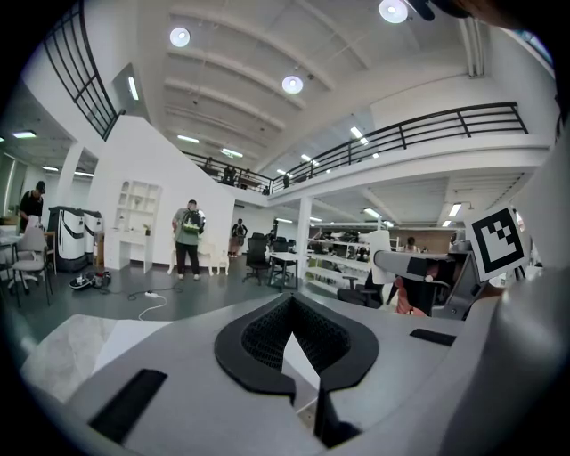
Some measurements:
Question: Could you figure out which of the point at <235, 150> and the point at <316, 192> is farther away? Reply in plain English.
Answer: The point at <235, 150> sits farther back.

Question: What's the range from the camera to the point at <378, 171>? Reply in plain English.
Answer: It's 2.49 metres away.

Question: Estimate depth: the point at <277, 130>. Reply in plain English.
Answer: It's roughly 5.81 metres from the lens.

